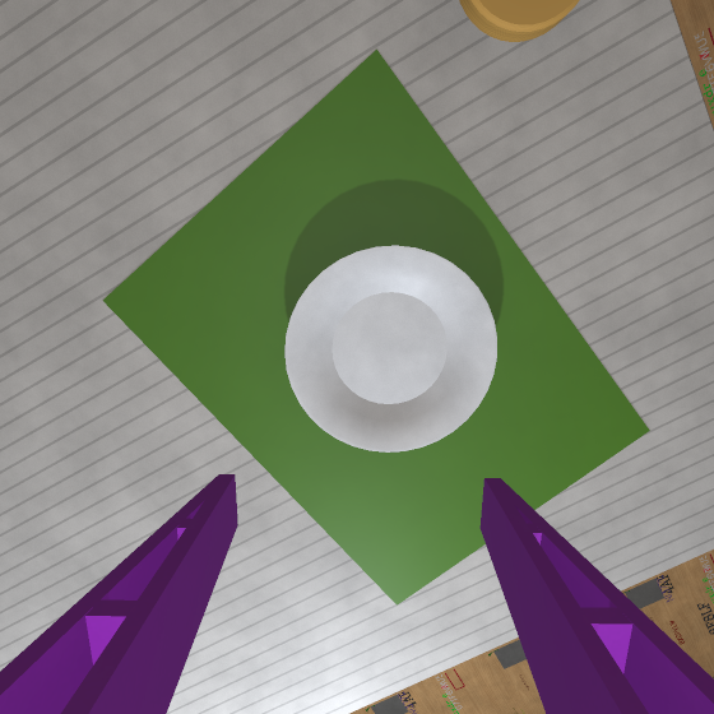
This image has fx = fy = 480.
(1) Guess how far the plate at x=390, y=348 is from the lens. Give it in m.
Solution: about 0.389 meters
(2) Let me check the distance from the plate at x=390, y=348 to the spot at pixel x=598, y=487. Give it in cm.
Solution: about 22.9 centimeters
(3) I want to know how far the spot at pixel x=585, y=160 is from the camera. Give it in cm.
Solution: about 35.9 centimeters
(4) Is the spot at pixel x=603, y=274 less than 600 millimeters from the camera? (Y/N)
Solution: Y
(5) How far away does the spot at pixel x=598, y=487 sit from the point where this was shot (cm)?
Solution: about 42.8 centimeters
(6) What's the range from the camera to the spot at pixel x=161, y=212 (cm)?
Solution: about 36.4 centimeters
